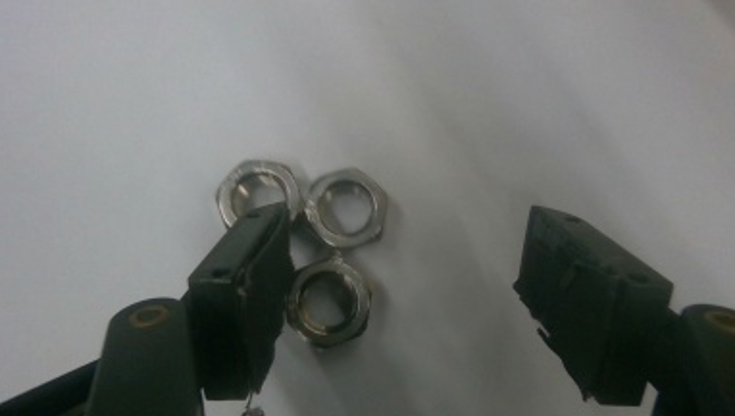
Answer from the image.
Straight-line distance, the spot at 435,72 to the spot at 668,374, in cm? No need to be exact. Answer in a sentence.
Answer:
The straight-line distance between the spot at 435,72 and the spot at 668,374 is 10 cm.
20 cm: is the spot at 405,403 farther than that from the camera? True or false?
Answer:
false
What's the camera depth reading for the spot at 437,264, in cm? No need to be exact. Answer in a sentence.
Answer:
The depth of the spot at 437,264 is 12 cm.
